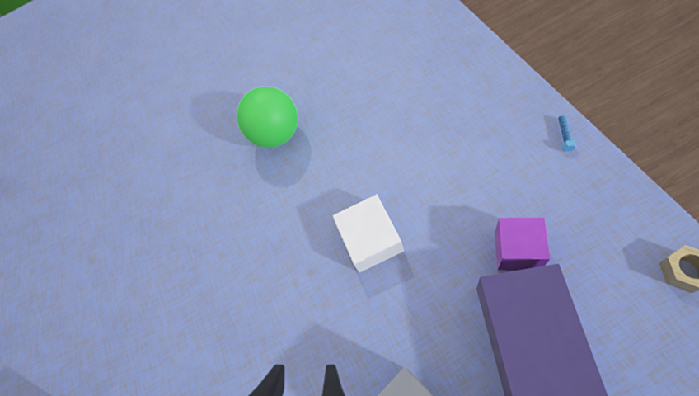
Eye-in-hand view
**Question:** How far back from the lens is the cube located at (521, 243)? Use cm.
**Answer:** Roughly 27.9 cm

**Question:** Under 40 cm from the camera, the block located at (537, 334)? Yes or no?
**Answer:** Yes

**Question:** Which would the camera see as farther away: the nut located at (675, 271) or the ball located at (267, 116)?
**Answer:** The ball

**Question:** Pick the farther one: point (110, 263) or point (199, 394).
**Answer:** Point (110, 263)

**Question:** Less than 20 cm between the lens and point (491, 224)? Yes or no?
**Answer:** No

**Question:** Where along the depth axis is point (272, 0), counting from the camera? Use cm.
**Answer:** Roughly 49.9 cm

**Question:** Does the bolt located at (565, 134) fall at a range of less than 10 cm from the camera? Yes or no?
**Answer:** No

